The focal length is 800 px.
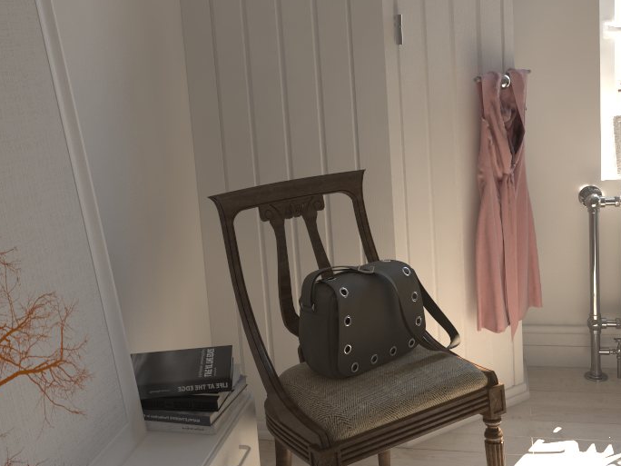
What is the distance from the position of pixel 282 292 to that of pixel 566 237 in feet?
4.31

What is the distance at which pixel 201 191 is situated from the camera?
8.17 feet

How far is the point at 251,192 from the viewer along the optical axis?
205 cm

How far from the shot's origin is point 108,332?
1647mm

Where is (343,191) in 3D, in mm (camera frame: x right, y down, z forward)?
(90, -114, 2179)

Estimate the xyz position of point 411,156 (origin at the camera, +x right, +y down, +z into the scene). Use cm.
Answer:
(30, -23, 238)

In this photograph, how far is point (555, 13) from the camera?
2.75 metres

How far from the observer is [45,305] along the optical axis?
144 cm

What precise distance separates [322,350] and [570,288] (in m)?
1.46

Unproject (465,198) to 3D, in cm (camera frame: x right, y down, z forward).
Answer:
(48, -11, 252)

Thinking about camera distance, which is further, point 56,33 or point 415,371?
point 415,371

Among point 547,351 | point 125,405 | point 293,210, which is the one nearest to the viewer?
point 125,405

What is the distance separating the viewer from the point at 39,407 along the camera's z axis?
1.39 metres

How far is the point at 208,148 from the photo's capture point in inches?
96.5

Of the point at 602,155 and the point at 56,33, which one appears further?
the point at 602,155

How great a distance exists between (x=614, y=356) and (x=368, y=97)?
1421mm

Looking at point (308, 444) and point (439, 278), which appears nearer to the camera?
point (308, 444)

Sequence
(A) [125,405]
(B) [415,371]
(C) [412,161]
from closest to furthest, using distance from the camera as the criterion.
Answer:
(A) [125,405], (B) [415,371], (C) [412,161]

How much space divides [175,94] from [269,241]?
53cm

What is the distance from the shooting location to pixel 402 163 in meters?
2.37

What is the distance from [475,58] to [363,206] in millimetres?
640

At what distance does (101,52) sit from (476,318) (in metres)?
1.46

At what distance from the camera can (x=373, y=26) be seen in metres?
2.26
